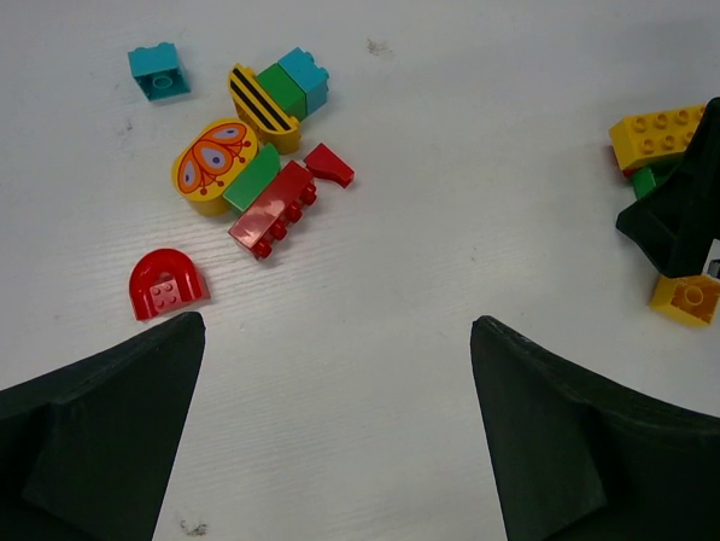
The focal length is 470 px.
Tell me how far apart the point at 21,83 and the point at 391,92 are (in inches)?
10.62

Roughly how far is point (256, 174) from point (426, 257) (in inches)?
5.03

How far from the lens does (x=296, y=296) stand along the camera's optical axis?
31.8 cm

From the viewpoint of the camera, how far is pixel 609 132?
0.360 meters

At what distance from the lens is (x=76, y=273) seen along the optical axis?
310 mm

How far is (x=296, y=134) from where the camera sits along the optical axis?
31.7cm

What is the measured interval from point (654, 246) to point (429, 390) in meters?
0.171

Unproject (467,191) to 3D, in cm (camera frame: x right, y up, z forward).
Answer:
(7.8, 5.7, 34.3)

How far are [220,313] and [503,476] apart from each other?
0.770ft

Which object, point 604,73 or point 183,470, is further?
point 604,73

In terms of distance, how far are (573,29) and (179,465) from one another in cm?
43.4

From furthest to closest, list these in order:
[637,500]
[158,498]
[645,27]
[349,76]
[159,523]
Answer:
[645,27] → [349,76] → [159,523] → [158,498] → [637,500]

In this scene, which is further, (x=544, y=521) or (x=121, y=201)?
(x=121, y=201)

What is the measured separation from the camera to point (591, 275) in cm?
33.7

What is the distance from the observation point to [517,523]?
0.107 meters

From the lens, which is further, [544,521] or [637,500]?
[544,521]

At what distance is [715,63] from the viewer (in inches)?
14.99

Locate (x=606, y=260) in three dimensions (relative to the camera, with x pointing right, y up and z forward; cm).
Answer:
(17.7, 0.7, 34.1)

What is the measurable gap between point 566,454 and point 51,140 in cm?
37.3

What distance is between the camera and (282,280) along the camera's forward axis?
12.58 inches

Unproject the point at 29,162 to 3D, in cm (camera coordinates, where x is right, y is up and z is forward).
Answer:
(-23.1, 7.6, 32.2)

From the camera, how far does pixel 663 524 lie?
2.41 inches

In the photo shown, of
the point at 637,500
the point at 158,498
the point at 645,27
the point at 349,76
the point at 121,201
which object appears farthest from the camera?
the point at 645,27
